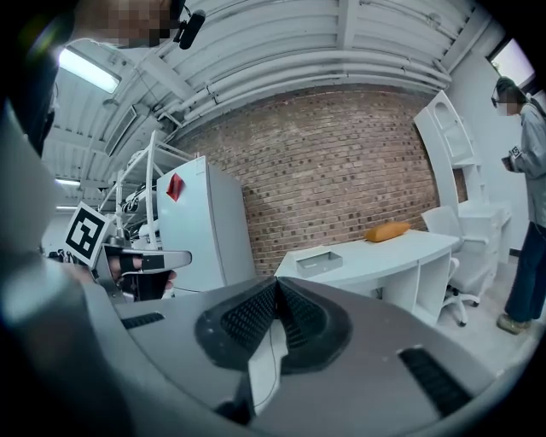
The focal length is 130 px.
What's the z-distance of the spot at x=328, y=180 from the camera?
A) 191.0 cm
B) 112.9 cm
B
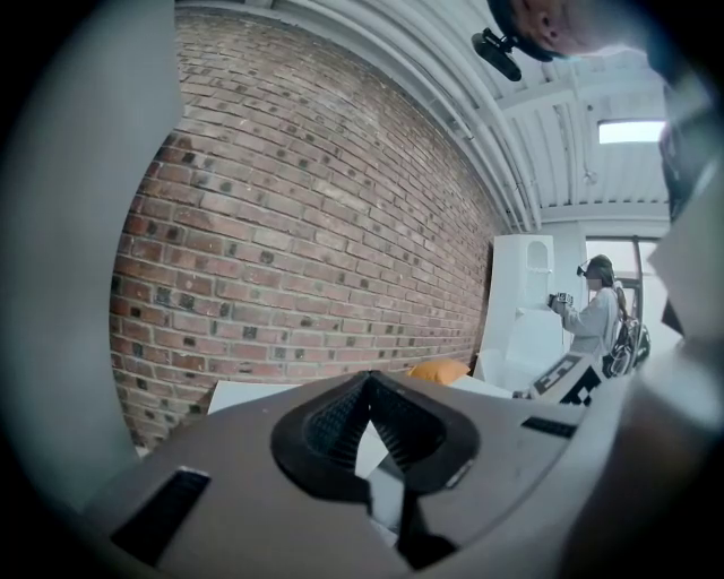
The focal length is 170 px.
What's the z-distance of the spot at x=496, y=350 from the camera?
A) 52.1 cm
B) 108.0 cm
B
